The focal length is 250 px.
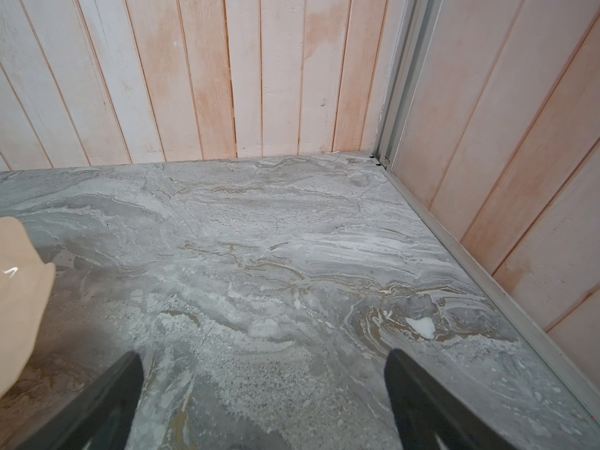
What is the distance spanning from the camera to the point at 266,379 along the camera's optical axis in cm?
18.1

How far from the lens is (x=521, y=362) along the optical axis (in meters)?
0.214

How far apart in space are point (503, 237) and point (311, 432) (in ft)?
0.962

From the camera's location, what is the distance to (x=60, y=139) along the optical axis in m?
0.385

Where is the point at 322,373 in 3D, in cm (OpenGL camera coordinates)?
(1.4, -10.1, -18.9)

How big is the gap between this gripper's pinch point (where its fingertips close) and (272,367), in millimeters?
107

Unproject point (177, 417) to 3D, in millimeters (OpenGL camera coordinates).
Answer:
(-81, -118, -157)

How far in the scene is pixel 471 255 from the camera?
364 mm

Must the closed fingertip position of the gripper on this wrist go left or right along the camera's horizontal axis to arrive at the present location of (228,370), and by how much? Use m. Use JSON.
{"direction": "left", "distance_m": 0.038}

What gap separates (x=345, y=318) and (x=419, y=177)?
1.029 ft

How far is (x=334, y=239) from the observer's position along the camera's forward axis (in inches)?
11.66

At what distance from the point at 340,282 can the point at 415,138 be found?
1.021 ft

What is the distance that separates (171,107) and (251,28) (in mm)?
173

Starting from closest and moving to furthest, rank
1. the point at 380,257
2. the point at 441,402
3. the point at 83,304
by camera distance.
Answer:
the point at 441,402
the point at 83,304
the point at 380,257

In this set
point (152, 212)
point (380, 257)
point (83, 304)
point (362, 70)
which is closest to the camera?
point (83, 304)

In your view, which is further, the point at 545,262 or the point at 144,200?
the point at 144,200

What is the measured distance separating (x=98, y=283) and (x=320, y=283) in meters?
0.217

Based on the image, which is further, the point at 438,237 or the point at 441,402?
the point at 438,237

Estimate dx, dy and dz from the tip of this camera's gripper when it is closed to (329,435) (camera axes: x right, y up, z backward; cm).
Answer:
(3.3, -7.3, -6.9)

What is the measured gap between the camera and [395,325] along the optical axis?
22.4 centimetres

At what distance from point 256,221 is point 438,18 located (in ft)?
1.221

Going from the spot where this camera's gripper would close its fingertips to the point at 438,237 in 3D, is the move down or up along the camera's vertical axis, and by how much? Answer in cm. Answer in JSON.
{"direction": "up", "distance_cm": 3.6}

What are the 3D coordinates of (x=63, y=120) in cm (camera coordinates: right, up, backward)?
(-40.5, 16.8, -37.2)

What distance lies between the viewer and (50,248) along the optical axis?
0.818 ft

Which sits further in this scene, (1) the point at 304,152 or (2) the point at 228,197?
(1) the point at 304,152

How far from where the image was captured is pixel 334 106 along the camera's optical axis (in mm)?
460

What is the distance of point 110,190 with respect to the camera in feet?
1.120
